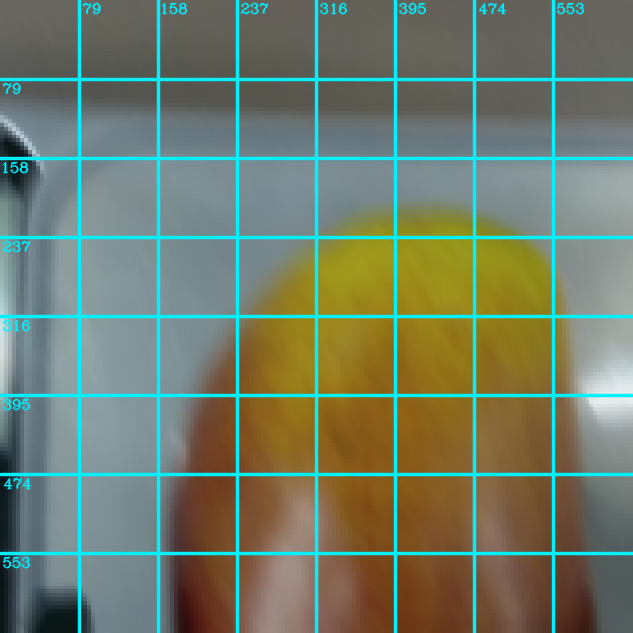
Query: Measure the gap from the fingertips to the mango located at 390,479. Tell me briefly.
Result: About 2.0 in from the mango located at 390,479.
